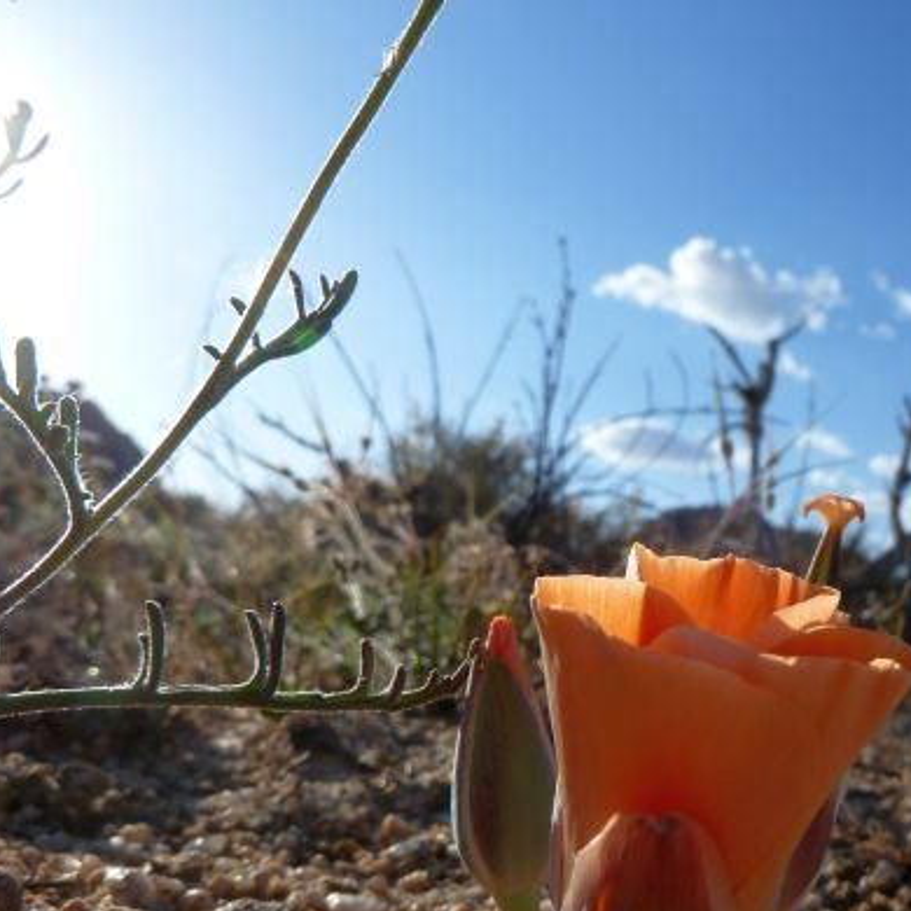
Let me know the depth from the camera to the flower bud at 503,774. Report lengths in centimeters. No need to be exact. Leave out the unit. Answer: 16
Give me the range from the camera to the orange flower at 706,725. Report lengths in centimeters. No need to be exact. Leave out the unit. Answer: 15
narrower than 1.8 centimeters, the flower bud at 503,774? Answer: yes
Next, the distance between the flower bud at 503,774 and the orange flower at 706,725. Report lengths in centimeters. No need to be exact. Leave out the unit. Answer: 2
